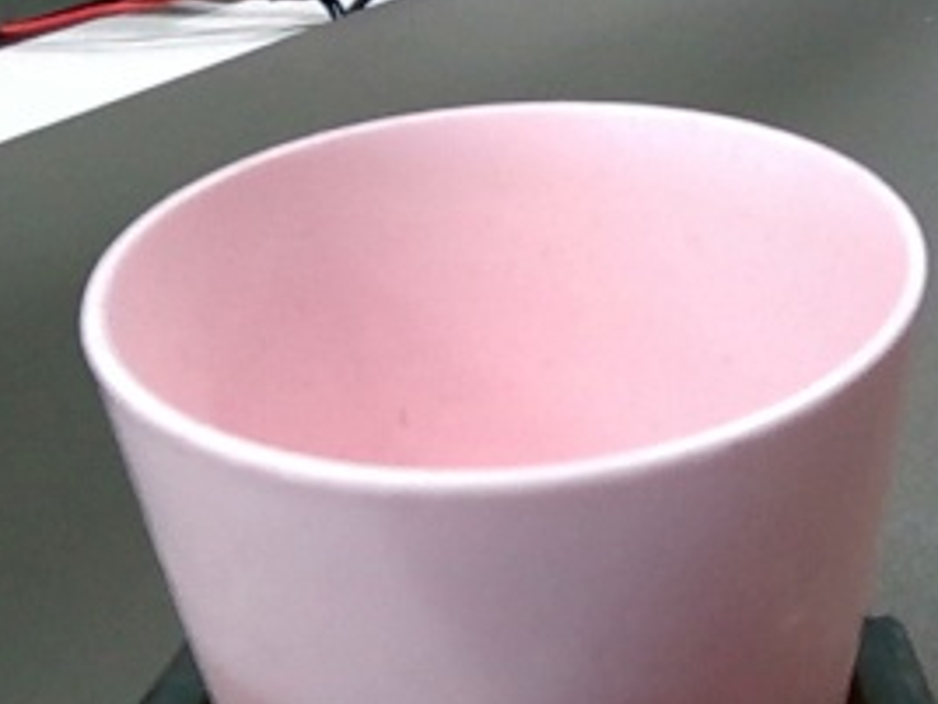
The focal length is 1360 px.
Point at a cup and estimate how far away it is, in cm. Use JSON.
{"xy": [502, 404], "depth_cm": 16.2}
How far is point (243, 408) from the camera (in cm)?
13.7
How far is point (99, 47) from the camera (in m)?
0.524
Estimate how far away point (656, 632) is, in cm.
10.1
